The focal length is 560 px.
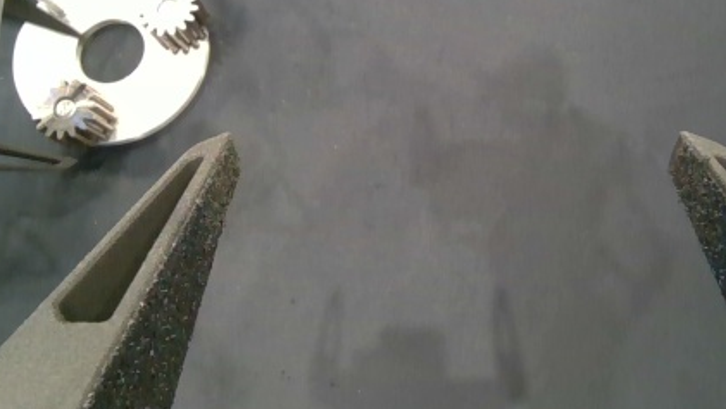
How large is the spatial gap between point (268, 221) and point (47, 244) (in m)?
0.150

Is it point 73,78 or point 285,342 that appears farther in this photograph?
point 73,78

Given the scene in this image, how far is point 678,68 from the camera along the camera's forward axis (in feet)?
1.254

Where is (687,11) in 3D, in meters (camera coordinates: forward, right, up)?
(0.391, 0.240, 0.143)

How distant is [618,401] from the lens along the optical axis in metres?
0.344

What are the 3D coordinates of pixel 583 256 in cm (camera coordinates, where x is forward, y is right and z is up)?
(36.3, 14.6, -3.4)

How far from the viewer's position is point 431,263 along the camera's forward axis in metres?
0.370

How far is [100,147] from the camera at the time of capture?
0.406m

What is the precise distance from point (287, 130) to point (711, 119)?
29.8 cm

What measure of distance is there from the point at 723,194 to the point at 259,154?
0.329 metres

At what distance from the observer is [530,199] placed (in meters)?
0.373

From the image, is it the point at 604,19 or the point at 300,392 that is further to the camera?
the point at 604,19

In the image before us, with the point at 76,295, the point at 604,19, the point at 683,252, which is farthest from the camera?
the point at 604,19

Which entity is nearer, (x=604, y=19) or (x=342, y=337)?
(x=342, y=337)

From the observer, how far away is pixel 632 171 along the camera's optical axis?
14.59 inches

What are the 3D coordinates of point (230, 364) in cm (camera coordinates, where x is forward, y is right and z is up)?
(36.9, -8.4, -10.2)

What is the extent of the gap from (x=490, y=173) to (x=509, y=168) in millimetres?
14

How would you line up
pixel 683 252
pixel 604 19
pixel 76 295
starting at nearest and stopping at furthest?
pixel 76 295 → pixel 683 252 → pixel 604 19

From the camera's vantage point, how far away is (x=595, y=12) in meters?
0.396

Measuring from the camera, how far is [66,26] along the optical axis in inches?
15.91

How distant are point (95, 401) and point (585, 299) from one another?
1.110 ft

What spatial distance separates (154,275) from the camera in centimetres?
8.7

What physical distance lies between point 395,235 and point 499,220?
0.230 ft
